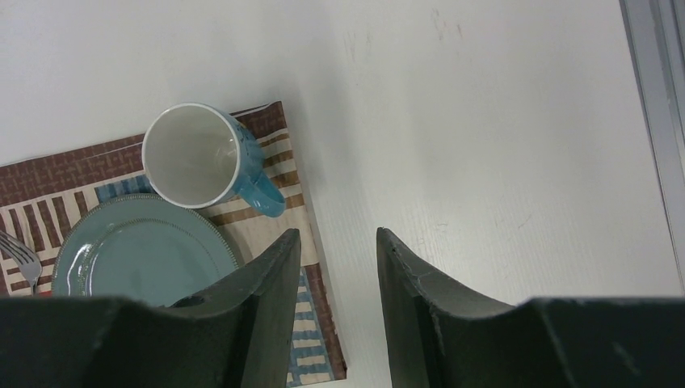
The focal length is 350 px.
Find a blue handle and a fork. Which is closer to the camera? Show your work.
Blue handle: pixel (260, 193), depth ~ 28.5 cm
Fork: pixel (31, 260), depth ~ 40.1 cm
Comparison: 28.5 < 40.1
Answer: blue handle
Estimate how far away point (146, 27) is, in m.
0.378
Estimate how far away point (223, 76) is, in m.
0.373
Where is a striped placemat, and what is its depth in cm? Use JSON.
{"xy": [56, 185], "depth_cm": 39.2}
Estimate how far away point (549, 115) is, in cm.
34.5
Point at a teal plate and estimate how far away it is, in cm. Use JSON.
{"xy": [144, 252], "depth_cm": 38.1}
